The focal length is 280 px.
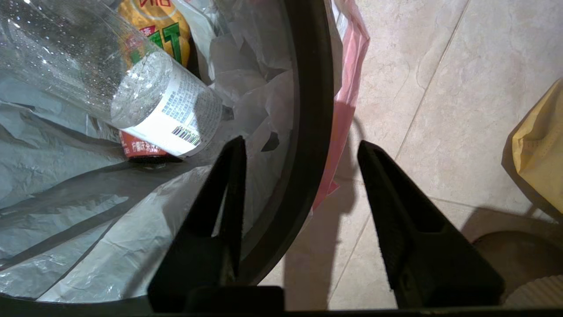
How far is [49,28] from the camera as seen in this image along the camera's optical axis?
159mm

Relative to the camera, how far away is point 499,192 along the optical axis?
0.473 metres

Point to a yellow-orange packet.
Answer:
(162, 22)

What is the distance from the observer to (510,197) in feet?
1.570

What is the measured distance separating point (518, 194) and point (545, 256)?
0.103m

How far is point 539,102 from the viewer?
0.405 m

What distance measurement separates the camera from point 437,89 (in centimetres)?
39.2

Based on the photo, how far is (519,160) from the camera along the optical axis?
1.364 ft

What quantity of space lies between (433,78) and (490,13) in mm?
95

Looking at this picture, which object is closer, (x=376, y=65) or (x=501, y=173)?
(x=376, y=65)

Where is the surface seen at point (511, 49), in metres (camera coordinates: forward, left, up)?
(0.370, -0.302, 0.144)

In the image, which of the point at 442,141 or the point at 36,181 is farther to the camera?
the point at 442,141

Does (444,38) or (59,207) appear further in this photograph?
(444,38)

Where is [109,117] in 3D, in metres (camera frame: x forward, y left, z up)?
(0.187, 0.115, 0.028)

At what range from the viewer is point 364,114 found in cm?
40.3

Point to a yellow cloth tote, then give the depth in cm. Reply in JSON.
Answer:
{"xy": [536, 145], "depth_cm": 40.6}

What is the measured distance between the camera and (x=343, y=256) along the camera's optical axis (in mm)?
513

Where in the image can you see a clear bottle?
(132,87)

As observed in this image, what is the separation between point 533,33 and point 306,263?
1.554 ft

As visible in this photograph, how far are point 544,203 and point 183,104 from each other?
60.9 cm

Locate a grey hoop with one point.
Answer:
(307, 87)
